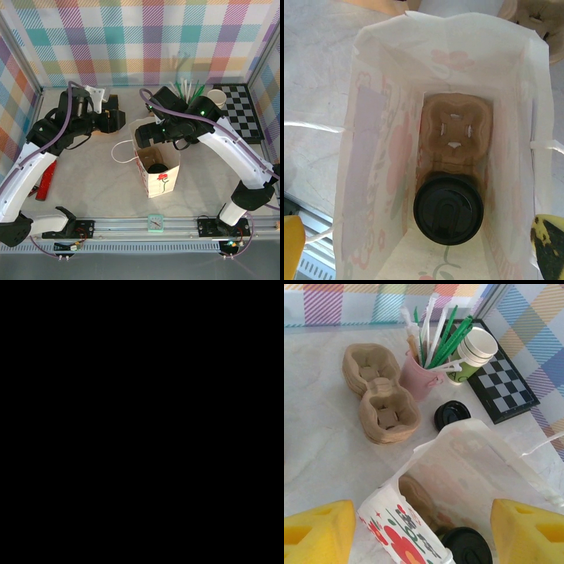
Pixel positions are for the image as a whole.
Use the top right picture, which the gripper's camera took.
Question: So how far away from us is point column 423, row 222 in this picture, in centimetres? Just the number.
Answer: 28.6

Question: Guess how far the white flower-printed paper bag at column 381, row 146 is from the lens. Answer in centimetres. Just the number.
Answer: 21.7

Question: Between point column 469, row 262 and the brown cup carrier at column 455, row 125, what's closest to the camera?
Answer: point column 469, row 262

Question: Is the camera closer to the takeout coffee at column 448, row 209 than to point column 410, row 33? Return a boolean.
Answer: false

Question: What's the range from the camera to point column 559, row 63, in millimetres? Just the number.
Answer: 384

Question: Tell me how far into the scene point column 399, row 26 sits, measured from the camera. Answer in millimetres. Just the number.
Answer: 157

